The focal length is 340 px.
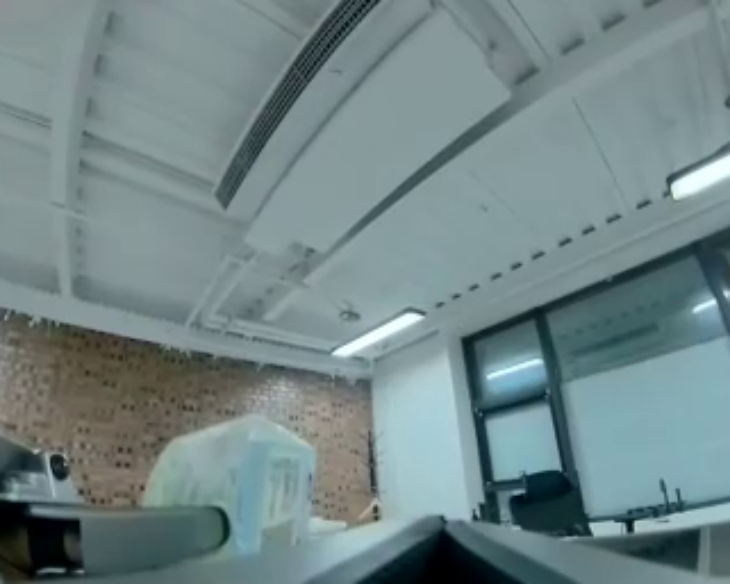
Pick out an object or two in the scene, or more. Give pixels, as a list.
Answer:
- pack (233,469)

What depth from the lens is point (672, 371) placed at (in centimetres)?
194.9

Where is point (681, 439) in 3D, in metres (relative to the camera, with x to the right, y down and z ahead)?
(2.329, 1.069, 1.714)

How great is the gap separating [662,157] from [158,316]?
4567 millimetres

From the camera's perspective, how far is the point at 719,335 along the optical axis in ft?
5.692

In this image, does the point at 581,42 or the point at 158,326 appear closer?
the point at 581,42

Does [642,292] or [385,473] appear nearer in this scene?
[642,292]

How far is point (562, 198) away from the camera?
221.1 cm

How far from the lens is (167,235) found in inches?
97.97

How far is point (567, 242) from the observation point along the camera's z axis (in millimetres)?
2616

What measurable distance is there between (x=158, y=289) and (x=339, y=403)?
2.249m

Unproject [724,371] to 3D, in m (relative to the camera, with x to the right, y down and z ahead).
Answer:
(2.632, 0.515, 1.626)

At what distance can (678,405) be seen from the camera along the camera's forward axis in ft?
5.972

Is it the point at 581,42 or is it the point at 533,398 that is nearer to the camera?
the point at 581,42

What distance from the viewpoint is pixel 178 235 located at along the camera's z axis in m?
2.497

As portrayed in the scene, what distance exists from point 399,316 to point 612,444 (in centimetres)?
209.0

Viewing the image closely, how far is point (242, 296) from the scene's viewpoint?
3188 millimetres

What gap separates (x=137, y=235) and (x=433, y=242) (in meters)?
2.209
